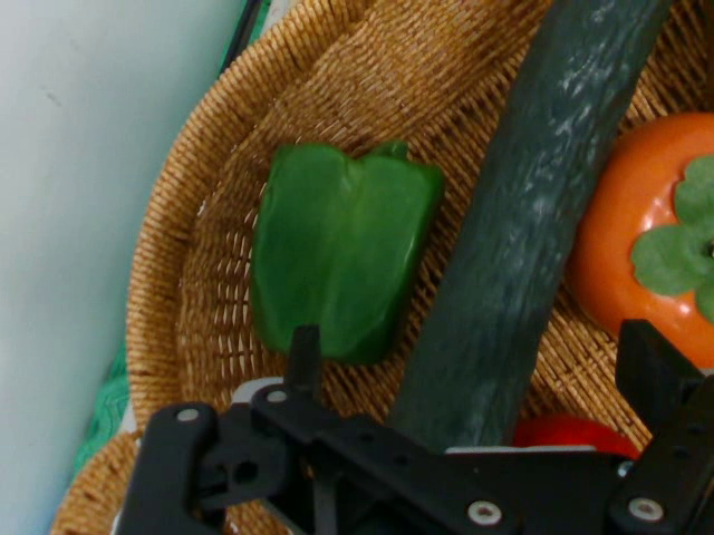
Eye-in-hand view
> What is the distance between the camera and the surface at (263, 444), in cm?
12.5 cm, roughly.
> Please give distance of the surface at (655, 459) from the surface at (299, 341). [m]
About 0.087 m.
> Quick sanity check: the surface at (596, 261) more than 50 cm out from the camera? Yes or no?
No
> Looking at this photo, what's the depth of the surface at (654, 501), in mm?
Somewhere near 97 mm.
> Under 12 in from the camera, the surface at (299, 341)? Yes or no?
Yes
